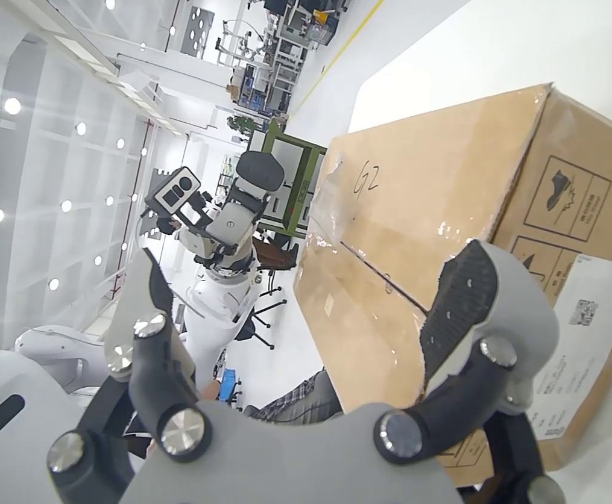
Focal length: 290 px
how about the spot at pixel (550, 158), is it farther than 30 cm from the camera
no
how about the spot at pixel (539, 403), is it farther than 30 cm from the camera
no
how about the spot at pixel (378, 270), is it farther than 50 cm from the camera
no
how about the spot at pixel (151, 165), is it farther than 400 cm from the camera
yes
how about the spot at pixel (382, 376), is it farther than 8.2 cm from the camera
yes
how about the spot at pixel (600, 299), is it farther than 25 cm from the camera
no
